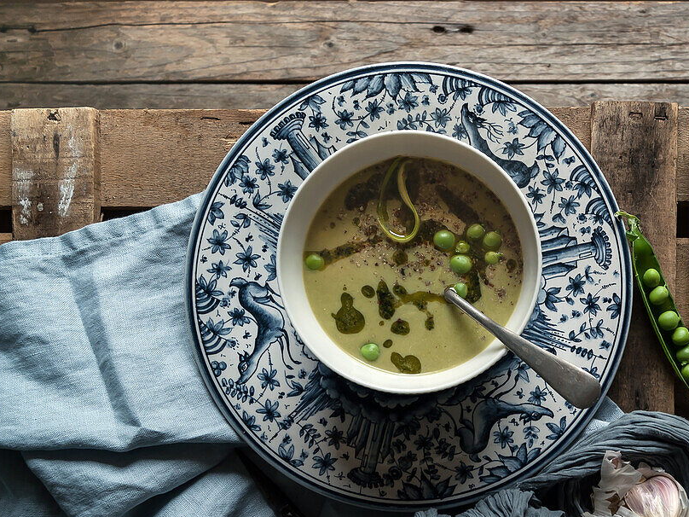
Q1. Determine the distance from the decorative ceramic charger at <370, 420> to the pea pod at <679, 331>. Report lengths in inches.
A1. 9.0 in

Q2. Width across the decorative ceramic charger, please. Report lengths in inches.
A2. 12.1 in

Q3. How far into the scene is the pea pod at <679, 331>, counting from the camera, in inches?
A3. 26.7 in

